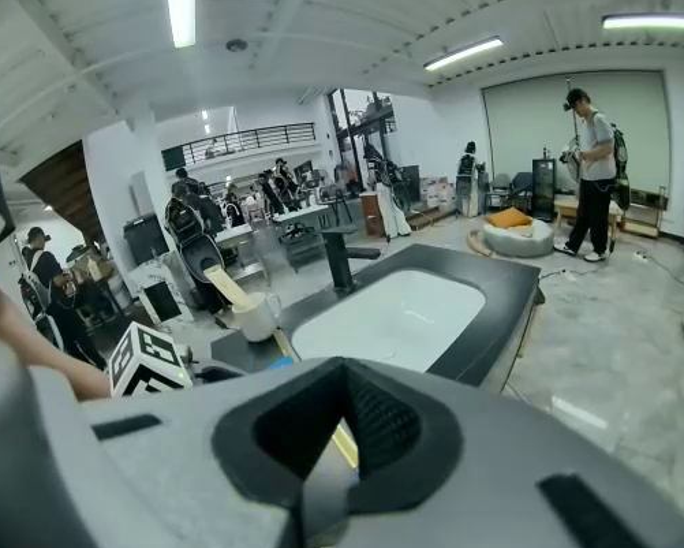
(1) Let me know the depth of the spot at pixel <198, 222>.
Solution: 1.76 m
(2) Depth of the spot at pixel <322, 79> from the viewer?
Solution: 2.36 m
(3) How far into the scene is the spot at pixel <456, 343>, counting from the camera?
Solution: 0.34 m
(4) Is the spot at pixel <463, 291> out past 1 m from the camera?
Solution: no
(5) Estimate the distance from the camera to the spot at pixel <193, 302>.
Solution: 2.31 m
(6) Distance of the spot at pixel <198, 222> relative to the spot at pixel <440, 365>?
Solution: 2.23 m
